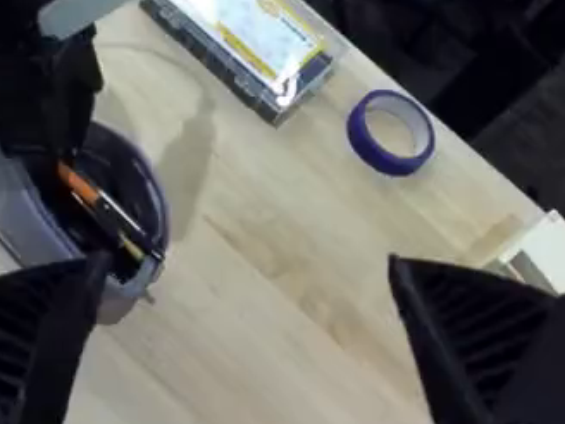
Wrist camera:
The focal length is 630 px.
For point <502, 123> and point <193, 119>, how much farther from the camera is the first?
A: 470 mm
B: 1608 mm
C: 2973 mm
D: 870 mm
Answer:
B
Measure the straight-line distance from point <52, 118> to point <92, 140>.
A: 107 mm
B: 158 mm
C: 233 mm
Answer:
A
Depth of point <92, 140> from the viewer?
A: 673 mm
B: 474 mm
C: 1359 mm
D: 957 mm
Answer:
B
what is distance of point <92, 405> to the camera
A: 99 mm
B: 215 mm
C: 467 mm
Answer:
C
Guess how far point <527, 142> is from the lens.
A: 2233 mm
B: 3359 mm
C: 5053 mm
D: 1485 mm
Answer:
A
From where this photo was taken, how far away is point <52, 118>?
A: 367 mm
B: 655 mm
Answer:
A
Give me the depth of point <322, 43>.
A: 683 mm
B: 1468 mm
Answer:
A
